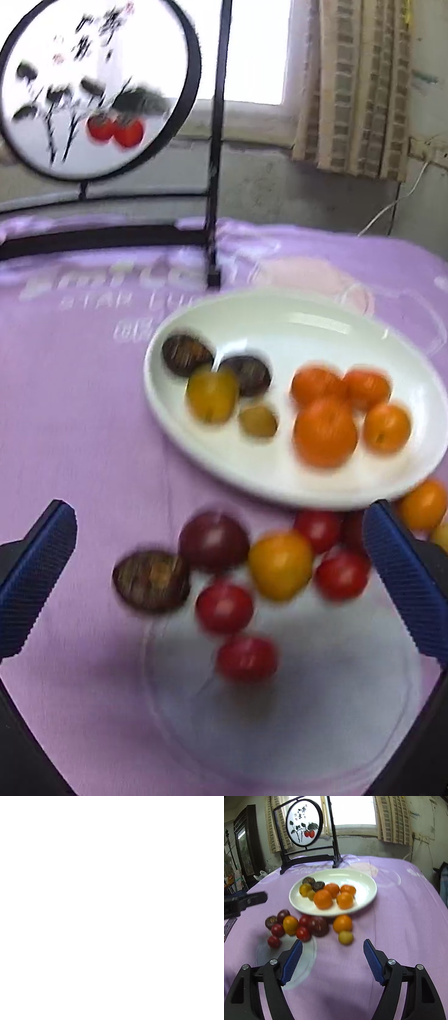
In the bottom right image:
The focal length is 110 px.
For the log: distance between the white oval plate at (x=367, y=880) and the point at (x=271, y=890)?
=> 39.5 cm
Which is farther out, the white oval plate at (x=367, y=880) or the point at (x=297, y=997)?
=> the white oval plate at (x=367, y=880)
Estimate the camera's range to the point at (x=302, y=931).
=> 19.9 cm
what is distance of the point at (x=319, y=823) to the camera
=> 36.7 cm
